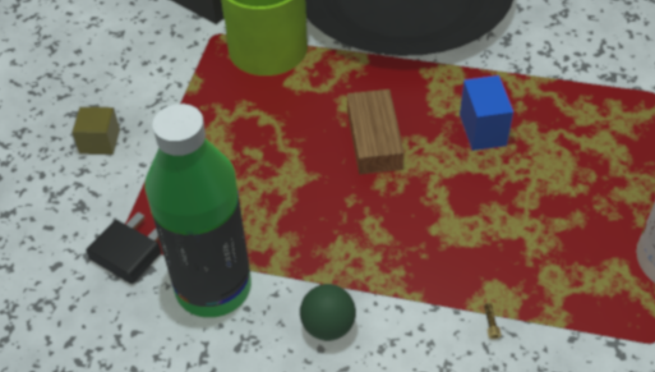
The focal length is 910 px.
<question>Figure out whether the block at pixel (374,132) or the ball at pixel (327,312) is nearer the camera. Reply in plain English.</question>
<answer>Comparing the ball at pixel (327,312) and the block at pixel (374,132), the smaller distance from the camera belongs to the ball.</answer>
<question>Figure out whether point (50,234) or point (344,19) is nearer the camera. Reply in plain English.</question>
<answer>Comparing point (344,19) and point (50,234), the smaller distance from the camera belongs to point (50,234).</answer>
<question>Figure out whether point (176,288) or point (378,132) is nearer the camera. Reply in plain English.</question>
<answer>Comparing point (378,132) and point (176,288), the smaller distance from the camera belongs to point (176,288).</answer>
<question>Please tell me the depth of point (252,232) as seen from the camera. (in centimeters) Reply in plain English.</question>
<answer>In camera coordinates, point (252,232) has a depth of 70.6 cm.</answer>
